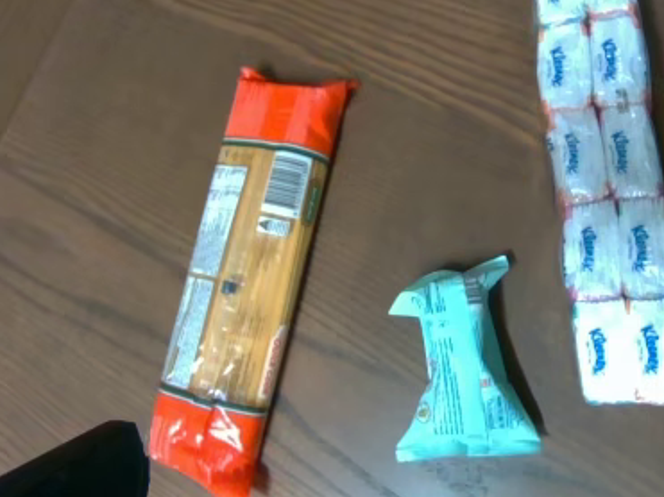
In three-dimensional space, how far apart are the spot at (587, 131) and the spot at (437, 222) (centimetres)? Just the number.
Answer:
12.5
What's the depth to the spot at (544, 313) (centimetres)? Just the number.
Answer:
36.0
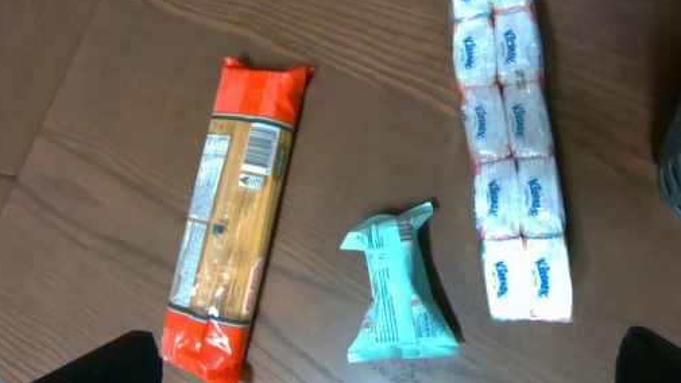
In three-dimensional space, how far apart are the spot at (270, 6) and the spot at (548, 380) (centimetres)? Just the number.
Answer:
42.9
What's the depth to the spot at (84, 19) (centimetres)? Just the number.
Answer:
53.0
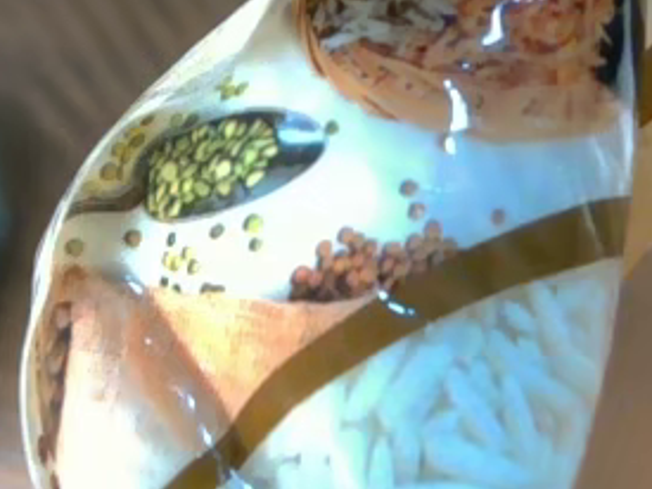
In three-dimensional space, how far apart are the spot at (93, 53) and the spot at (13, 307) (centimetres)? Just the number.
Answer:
15.8
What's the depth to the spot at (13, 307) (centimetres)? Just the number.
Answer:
43.3
